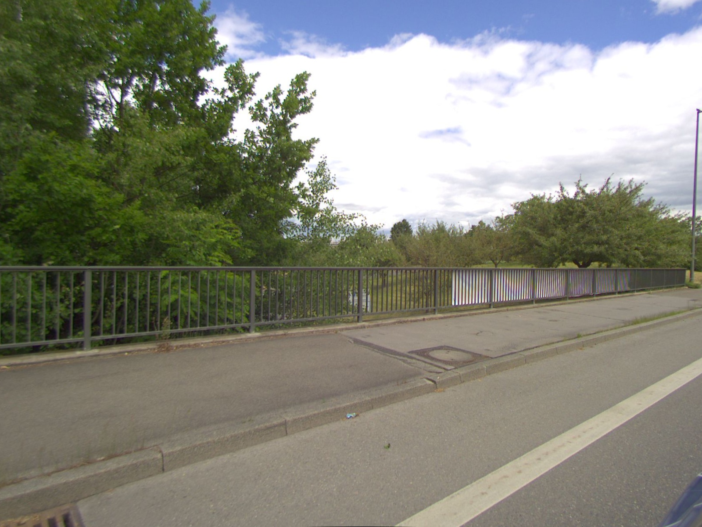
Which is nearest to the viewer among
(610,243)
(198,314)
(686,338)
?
(198,314)

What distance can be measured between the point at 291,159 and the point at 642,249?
910 inches

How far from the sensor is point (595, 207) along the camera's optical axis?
87.1ft

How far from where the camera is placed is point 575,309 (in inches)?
449

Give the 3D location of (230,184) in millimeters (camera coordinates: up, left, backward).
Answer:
(1544, 2447, -8901)

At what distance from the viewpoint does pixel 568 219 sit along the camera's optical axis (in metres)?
28.7

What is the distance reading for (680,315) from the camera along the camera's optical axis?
11.3 metres

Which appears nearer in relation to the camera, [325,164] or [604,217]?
[325,164]

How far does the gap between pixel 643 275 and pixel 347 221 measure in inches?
588

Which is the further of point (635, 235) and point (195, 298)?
point (635, 235)

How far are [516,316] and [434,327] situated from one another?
2881mm

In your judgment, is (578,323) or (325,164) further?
(325,164)

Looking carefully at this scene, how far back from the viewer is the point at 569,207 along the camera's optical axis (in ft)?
88.6

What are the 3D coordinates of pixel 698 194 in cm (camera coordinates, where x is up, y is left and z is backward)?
(386, -2028, -2489)

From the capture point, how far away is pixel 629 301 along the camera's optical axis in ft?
46.1

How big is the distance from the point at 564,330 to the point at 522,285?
4120 mm

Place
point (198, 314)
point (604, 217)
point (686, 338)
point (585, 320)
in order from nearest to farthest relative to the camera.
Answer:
1. point (198, 314)
2. point (686, 338)
3. point (585, 320)
4. point (604, 217)

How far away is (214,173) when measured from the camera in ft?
30.0

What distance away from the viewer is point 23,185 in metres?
5.52

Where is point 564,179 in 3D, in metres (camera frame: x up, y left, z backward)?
(4.83, -12.71, -25.58)

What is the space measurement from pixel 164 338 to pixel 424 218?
2275 inches

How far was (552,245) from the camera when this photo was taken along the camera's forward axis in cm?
2430

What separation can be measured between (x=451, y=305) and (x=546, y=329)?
2122 millimetres
